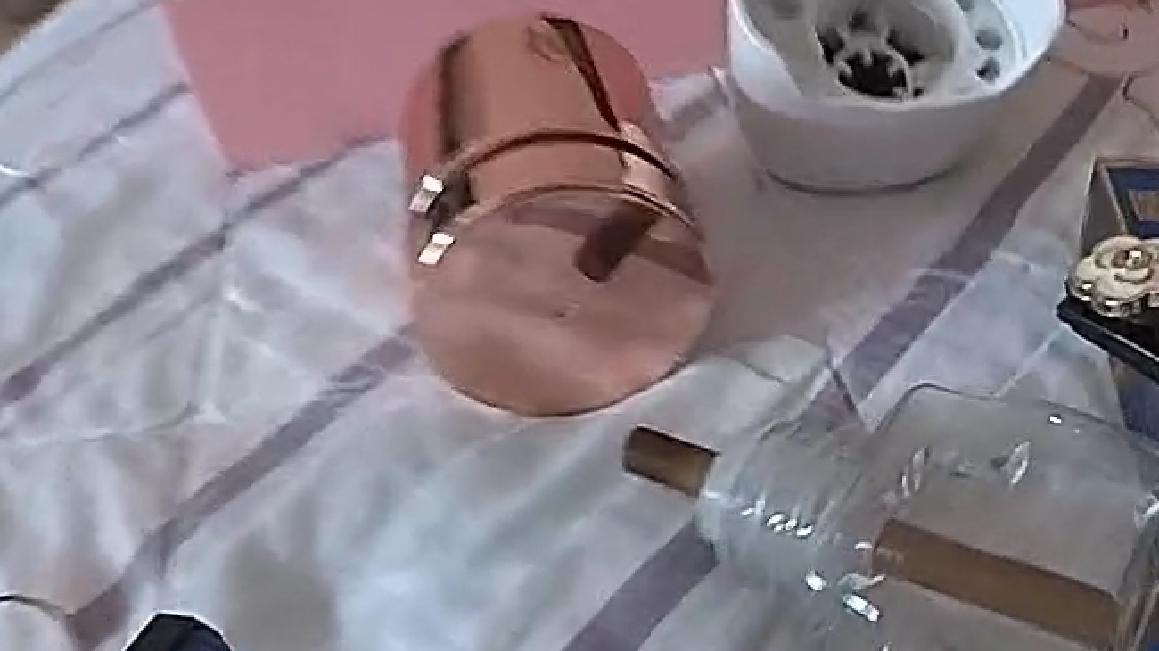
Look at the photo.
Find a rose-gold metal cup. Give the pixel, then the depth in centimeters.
x=558, y=239, 15cm
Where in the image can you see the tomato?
I can't answer that: there isn't a tomato in the photo.
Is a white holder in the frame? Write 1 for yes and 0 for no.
1
